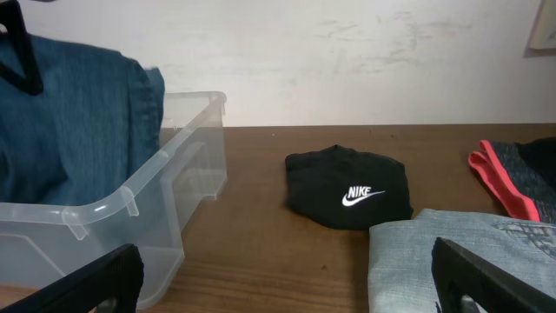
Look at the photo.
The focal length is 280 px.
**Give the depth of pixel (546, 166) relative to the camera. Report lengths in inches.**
Around 14.6 inches

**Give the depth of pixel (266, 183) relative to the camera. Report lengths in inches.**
Around 17.5 inches

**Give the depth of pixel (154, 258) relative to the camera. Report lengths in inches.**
Around 10.4 inches

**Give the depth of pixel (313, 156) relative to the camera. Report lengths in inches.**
Around 17.8 inches

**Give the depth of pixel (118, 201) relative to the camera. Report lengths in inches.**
Around 7.5 inches

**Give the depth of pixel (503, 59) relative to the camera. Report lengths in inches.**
Around 19.2 inches

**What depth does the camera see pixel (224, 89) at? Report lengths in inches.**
Around 23.8 inches

